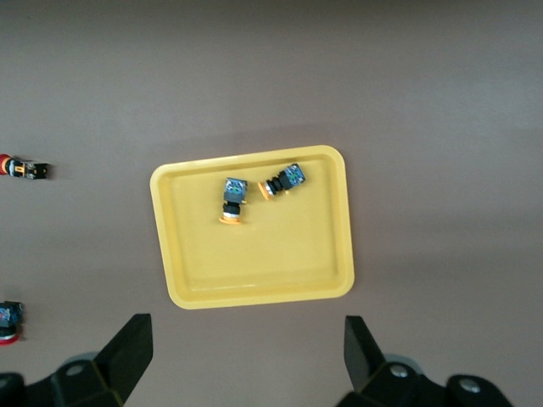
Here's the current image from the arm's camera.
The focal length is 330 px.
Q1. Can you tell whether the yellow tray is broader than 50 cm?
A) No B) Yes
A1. A

